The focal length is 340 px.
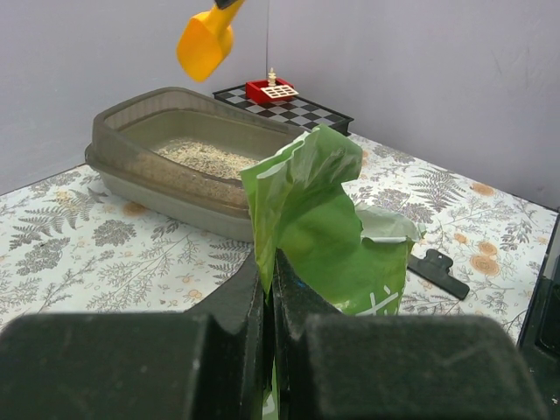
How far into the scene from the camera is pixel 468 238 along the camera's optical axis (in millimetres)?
532

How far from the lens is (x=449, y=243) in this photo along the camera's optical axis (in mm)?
520

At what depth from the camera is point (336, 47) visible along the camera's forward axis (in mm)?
786

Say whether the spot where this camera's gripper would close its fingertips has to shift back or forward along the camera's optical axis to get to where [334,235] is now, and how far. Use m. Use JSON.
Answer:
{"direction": "forward", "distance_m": 0.034}

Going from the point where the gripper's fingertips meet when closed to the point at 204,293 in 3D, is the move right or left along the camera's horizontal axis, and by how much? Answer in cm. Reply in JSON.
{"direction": "left", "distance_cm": 8.4}

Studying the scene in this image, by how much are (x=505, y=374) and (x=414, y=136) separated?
80.5 centimetres

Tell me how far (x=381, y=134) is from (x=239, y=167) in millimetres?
382

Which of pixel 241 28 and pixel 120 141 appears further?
pixel 241 28

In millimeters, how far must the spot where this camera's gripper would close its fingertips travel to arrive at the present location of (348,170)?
63

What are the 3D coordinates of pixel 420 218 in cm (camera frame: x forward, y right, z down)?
(56.6, 24.4, 0.8)

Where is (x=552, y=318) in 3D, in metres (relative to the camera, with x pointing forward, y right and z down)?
(0.414, 0.341, 0.129)

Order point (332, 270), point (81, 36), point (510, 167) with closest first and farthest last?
1. point (332, 270)
2. point (81, 36)
3. point (510, 167)

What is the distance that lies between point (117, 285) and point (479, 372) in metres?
0.455

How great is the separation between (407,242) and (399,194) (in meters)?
0.422

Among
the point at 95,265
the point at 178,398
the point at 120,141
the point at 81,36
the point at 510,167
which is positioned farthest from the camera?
the point at 510,167

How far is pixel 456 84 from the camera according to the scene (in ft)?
2.168

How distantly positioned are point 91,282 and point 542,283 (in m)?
0.599

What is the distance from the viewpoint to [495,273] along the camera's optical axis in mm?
477

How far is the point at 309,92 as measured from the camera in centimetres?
88.4

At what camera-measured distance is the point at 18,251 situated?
46.0cm

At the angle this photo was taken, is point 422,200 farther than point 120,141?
Yes

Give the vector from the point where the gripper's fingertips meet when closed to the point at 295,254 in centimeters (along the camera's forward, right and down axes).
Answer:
(1.7, 1.2, 0.2)

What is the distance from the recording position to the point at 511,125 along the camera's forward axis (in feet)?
2.077

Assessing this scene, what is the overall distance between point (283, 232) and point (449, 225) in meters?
0.490

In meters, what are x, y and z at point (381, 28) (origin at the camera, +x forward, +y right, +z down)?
(0.705, 0.224, -0.383)

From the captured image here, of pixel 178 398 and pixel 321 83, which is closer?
pixel 178 398

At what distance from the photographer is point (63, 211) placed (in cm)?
53.0
